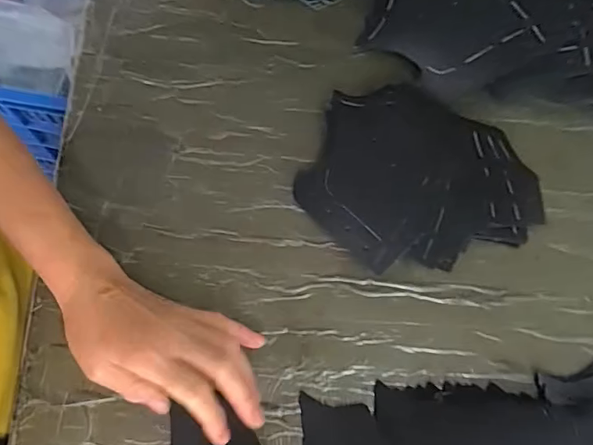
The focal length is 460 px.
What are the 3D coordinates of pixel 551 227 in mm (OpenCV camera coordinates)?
(207, 9, 403)

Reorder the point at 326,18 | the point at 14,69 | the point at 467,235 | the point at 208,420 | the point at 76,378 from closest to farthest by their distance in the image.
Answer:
the point at 208,420 → the point at 76,378 → the point at 467,235 → the point at 326,18 → the point at 14,69

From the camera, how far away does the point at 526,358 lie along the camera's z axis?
36.5 cm

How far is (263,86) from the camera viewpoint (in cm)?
42.8

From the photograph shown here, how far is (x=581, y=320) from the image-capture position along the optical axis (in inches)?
14.95

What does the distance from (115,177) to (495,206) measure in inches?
12.26

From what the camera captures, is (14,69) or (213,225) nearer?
(213,225)

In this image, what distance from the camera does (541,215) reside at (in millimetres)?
406

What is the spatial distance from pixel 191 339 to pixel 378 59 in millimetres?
298

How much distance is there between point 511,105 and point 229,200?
256 mm

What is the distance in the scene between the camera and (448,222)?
14.42 inches

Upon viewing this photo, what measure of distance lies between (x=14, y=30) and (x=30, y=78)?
2.81 inches

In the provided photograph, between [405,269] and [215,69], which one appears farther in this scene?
[215,69]

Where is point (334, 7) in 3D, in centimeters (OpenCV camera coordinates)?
(3.1, -19.0, 46.1)

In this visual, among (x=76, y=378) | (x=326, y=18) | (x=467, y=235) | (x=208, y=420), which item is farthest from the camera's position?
(x=326, y=18)

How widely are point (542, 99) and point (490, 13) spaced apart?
0.277 ft

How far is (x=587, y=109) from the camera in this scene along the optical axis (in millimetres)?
434

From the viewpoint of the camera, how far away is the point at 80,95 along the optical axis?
40.5cm

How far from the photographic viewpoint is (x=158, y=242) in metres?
0.367

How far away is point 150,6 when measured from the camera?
0.444 meters

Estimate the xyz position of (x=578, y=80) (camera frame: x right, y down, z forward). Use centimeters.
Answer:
(22.9, -11.0, 42.4)

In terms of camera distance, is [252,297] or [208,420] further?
[252,297]

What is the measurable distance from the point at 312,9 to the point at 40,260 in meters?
0.326
